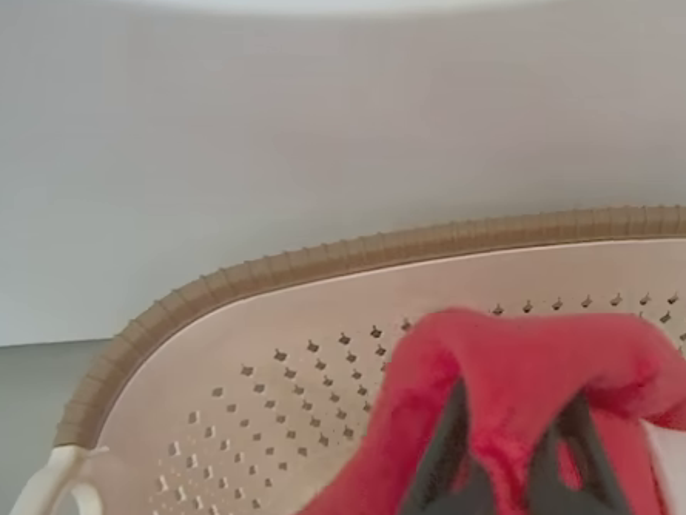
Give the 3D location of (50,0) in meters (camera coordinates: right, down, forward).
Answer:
(-0.073, -0.066, 0.222)

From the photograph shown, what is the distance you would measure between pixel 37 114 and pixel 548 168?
167 mm

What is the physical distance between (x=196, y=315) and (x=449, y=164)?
10.6 centimetres

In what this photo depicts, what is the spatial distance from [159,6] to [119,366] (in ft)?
0.394

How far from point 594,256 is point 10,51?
202 millimetres

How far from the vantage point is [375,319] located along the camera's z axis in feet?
1.032

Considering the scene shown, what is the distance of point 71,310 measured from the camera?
1.256ft

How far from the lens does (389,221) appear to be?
0.309 metres

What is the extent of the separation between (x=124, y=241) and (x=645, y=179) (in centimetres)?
20.6

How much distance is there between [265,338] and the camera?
0.312 meters

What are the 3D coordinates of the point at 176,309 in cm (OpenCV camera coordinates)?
(-5.6, 1.9, 28.5)

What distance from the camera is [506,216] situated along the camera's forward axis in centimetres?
30.7

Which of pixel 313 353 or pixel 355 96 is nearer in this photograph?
pixel 355 96

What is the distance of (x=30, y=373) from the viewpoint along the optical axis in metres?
0.428

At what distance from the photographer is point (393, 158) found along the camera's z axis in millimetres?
276

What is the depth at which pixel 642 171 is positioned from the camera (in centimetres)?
27.9

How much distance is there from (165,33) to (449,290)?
0.136 metres

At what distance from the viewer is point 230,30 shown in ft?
0.750

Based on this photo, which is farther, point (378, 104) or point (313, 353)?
point (313, 353)

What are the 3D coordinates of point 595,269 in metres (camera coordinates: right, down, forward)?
(0.101, 0.004, 0.294)
